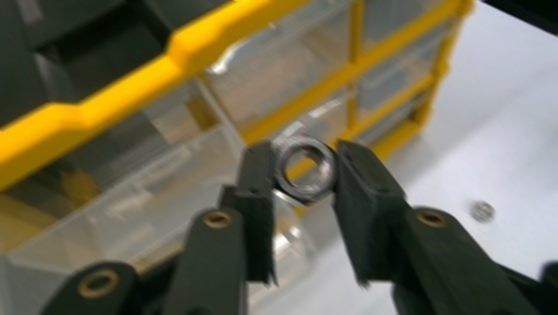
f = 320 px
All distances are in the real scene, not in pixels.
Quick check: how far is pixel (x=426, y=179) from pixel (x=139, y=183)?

about 0.381 m

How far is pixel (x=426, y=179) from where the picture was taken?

about 0.431 m

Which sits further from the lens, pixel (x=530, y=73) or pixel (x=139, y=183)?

pixel (x=530, y=73)

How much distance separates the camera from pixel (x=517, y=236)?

about 0.381 m

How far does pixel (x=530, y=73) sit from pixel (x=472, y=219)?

about 0.266 m

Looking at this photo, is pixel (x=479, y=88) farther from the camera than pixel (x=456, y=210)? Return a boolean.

true

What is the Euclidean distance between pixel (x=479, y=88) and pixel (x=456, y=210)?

about 0.209 m

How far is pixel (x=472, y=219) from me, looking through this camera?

about 0.398 m

